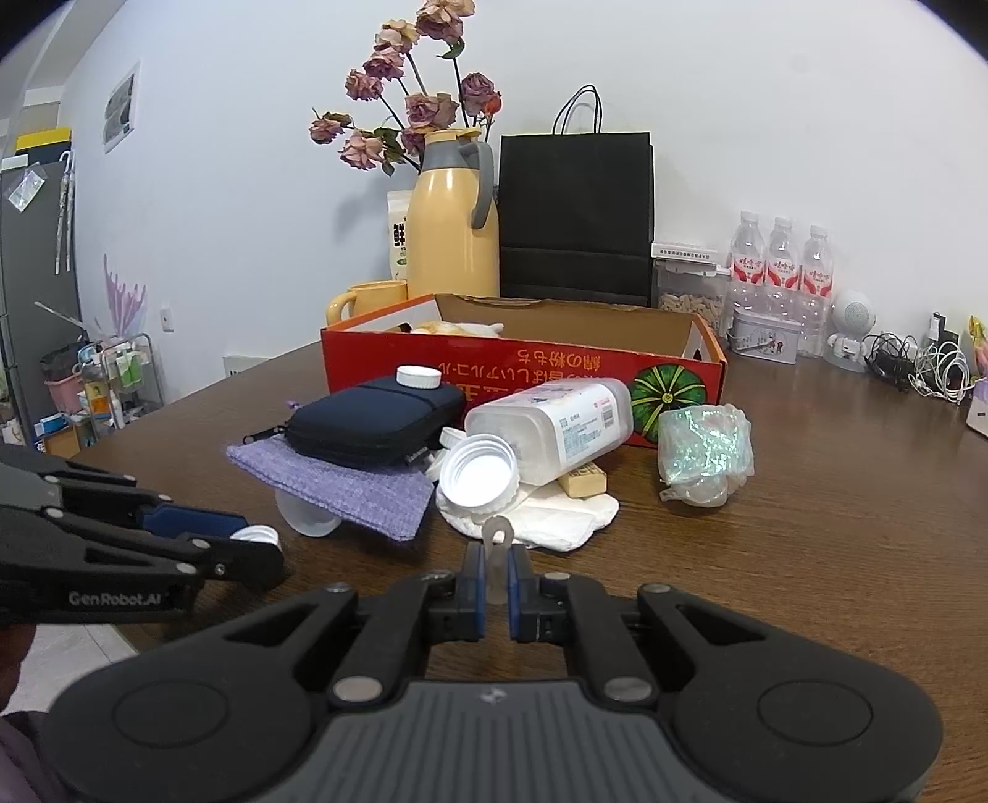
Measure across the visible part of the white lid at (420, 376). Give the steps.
Real size ≈ 3.0 cm
Edges: (396, 374), (441, 379)
Size in pixels = √((441 - 396)² + (379 - 374)²) = 45 px
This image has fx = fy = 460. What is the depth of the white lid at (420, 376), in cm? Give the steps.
Depth = focal length × real size / size in pixels = 460 × 3.0 / 45 = 30.7 cm
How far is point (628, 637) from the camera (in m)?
0.071
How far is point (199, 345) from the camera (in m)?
1.307
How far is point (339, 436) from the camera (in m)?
0.221
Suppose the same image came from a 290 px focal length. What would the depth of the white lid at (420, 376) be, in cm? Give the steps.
Depth = focal length × real size / size in pixels = 290 × 3.0 / 45 = 19.3 cm
